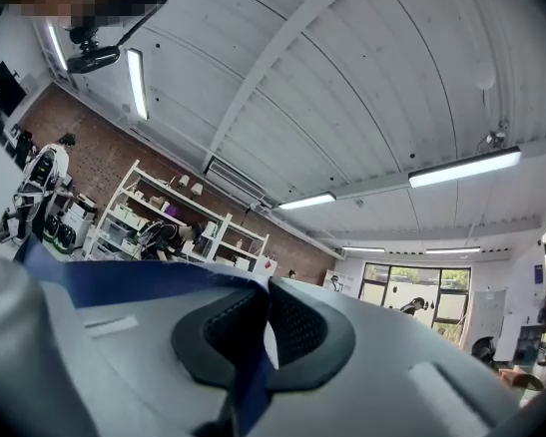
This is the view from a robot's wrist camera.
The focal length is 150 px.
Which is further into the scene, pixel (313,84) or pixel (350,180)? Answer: Pixel (350,180).
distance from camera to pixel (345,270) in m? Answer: 5.54 m.
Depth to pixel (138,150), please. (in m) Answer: 2.40 m.
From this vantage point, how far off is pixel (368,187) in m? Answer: 1.82 m.
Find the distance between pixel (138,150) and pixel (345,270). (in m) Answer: 7.48 m.
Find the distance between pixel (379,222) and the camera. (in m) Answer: 2.84 m.
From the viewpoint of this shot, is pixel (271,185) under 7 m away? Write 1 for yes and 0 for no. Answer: 1
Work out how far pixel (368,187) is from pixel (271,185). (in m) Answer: 1.84 m.
